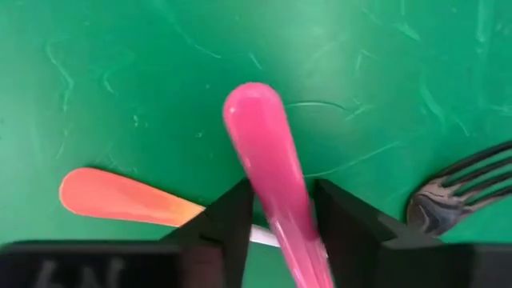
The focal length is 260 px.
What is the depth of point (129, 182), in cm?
9.4
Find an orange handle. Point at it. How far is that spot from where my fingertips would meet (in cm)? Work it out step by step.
Where the fingertips would meet: pixel (287, 189), depth: about 10.9 cm
Orange handle: pixel (121, 198), depth: about 9.5 cm
Forward = object depth - fingertip depth = 9.5 - 10.9 = -1.4 cm
Right of the fingertips: about -6.2 cm
Down from the fingertips: about 0.1 cm
Distance = sqrt(forward^2 + right^2 + down^2) = sqrt((-1.4)^2 + (-6.2)^2 + 0.1^2) = 6.4 cm
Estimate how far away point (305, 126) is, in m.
0.09
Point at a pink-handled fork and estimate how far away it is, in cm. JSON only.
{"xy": [272, 173], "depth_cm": 8.8}
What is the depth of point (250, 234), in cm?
9.8
